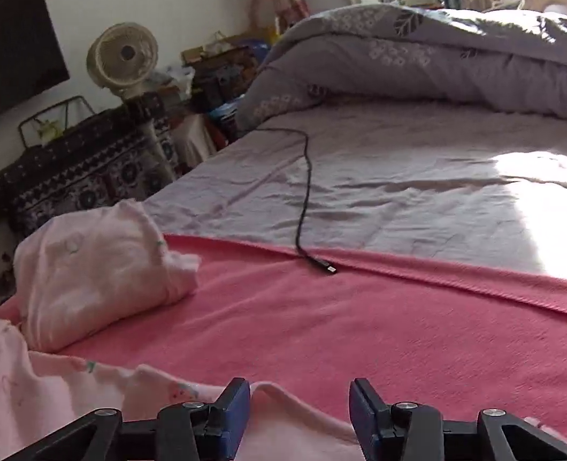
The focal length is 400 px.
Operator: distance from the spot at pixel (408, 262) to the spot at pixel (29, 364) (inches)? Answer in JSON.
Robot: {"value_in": 13.4}
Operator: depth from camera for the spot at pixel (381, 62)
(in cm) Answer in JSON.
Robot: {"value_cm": 76.8}
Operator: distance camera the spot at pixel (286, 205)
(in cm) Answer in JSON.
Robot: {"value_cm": 50.0}
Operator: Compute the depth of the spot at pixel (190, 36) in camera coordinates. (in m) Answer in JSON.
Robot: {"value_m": 2.040}
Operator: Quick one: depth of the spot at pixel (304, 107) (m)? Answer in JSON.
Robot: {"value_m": 0.924}
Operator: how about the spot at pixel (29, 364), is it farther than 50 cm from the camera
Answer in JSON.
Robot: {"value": false}
